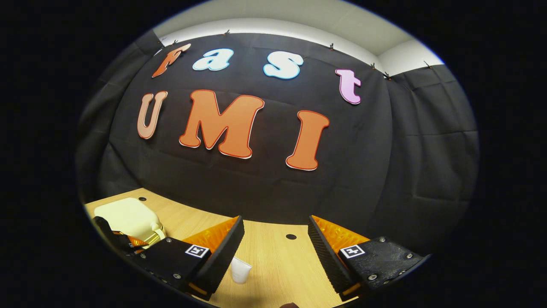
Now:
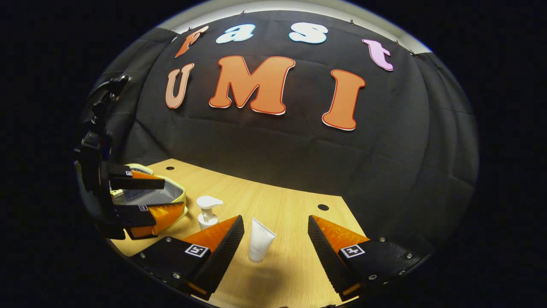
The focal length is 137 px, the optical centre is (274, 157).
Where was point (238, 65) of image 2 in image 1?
[209, 102]
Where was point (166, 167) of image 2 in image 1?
[139, 198]
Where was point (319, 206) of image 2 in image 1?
[287, 236]
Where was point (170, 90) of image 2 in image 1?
[142, 117]
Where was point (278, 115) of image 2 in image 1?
[245, 159]
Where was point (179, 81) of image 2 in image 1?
[151, 108]
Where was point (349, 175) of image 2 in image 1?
[312, 207]
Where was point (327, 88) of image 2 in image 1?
[292, 129]
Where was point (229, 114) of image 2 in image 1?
[198, 154]
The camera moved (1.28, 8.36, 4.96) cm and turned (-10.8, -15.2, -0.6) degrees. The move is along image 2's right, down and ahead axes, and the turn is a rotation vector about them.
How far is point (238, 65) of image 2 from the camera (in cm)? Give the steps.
Match in image 1: (209, 102)
Lens distortion: too large to triangulate
Depth ≈ 47.0 cm
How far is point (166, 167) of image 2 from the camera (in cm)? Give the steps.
Match in image 1: (139, 198)
Lens distortion: too large to triangulate
Depth ≈ 58.7 cm
